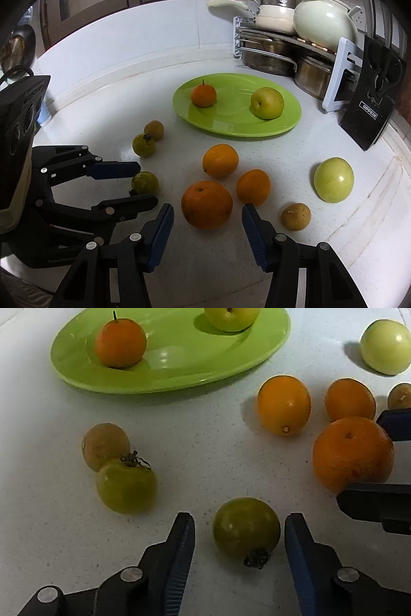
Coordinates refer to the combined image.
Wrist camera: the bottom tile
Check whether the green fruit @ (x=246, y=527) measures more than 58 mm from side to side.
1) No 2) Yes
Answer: 1)
